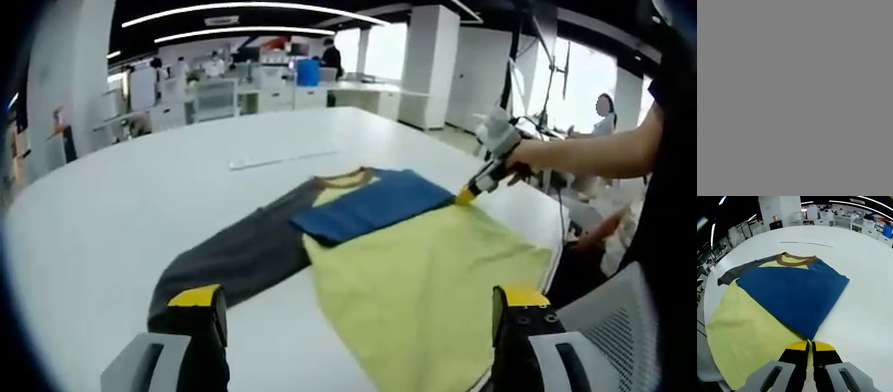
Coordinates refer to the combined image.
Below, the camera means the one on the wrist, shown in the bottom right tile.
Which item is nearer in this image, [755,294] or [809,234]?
[755,294]

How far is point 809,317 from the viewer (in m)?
0.132

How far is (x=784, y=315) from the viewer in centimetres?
14.6

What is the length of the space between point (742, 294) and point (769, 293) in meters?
0.097

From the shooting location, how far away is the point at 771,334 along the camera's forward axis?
0.430 ft

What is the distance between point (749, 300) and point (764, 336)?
3.98 inches

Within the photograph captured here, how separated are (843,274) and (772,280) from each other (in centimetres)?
17.4

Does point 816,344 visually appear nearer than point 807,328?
Yes

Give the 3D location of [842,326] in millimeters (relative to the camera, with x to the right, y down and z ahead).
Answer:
(72, 50, 113)

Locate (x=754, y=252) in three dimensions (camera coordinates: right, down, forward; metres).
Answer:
(-0.245, -0.244, 0.431)

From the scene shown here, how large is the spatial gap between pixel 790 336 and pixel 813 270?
154 mm

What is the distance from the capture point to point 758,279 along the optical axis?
226 mm

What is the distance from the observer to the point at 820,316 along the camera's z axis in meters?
0.129

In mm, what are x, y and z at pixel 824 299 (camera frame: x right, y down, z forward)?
(51, 10, 143)

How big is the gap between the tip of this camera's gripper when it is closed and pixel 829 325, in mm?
26

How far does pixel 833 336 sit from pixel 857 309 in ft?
0.222

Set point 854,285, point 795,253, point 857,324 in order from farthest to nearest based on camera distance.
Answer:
1. point 795,253
2. point 854,285
3. point 857,324

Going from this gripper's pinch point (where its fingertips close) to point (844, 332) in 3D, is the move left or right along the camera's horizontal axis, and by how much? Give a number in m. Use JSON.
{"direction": "right", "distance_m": 0.042}

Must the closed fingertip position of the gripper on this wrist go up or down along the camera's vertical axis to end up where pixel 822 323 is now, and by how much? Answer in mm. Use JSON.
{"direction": "up", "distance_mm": 19}

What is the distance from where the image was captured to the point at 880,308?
0.107 meters

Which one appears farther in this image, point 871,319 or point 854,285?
point 854,285

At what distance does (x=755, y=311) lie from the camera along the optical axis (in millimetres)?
168

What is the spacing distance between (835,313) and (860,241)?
505 mm

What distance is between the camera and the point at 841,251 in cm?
24.9

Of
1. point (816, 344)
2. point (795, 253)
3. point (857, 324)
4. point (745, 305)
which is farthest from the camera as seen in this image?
point (795, 253)

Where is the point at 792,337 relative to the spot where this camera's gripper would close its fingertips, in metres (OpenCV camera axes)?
(-0.037, 0.001, 0.002)

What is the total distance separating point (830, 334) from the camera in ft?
0.363
